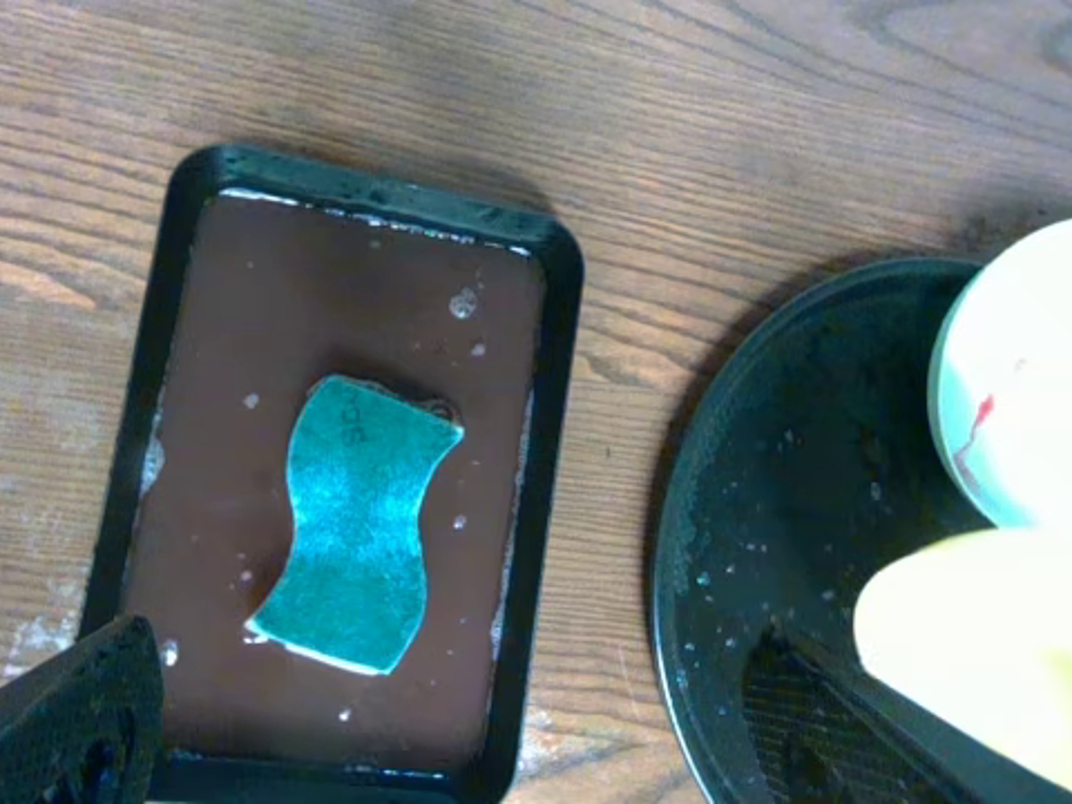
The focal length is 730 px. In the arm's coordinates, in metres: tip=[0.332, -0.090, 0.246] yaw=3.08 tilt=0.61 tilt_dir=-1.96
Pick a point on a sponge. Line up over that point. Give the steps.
Sponge: pixel (356, 521)
Where the gripper would land: (332, 540)
Gap right in the picture ~ 0.010 m
Gap up in the picture ~ 0.009 m
Picture right, in the arm's axes = (cos(yaw), sin(yaw)) = (cos(3.08), sin(3.08)) = (-0.998, 0.062)
Picture up, in the arm's axes = (-sin(yaw), cos(yaw)) = (-0.062, -0.998)
Move = gap right * picture right + gap up * picture up = 0.010 * (-0.998, 0.062) + 0.009 * (-0.062, -0.998) = (-0.011, -0.008) m
Goal = tip + move = (0.332, -0.090) + (-0.011, -0.008) = (0.321, -0.098) m
Length of the move = sqrt((-0.011)**2 + (-0.008)**2) = 0.014 m
Already lined up (within 0.02 m)? 0.014 < 0.02, so yes
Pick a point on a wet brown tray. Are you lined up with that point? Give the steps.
Wet brown tray: pixel (217, 336)
Where the gripper would land: (332, 540)
Gap right in the picture ~ -0.054 m
Gap up in the picture ~ 0.093 m
Picture right, in the arm's axes = (cos(yaw), sin(yaw)) = (cos(3.08), sin(3.08)) = (-0.998, 0.062)
Picture up, in the arm's axes = (-sin(yaw), cos(yaw)) = (-0.062, -0.998)
Move = gap right * picture right + gap up * picture up = -0.054 * (-0.998, 0.062) + 0.093 * (-0.062, -0.998) = (0.048, -0.096) m
Goal = tip + move = (0.332, -0.090) + (0.048, -0.096) = (0.380, -0.186) m
Length of the move = sqrt(0.048**2 + (-0.096)**2) = 0.107 m
Lined up (within 0.02 m)? 0.107 >= 0.02, so no
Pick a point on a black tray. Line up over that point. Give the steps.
Black tray: pixel (742, 514)
Where the gripper would land: (332, 540)
Gap right in the picture ~ 0.214 m
Gap up in the picture ~ 0.010 m
Picture right, in the arm's axes = (cos(yaw), sin(yaw)) = (cos(3.08), sin(3.08)) = (-0.998, 0.062)
Picture up, in the arm's axes = (-sin(yaw), cos(yaw)) = (-0.062, -0.998)
Move = gap right * picture right + gap up * picture up = 0.214 * (-0.998, 0.062) + 0.010 * (-0.062, -0.998) = (-0.214, 0.003) m
Goal = tip + move = (0.332, -0.090) + (-0.214, 0.003) = (0.118, -0.087) m
Length of the move = sqrt((-0.214)**2 + 0.003**2) = 0.214 m
Already lined up (within 0.02 m)? 0.214 >= 0.02, so no
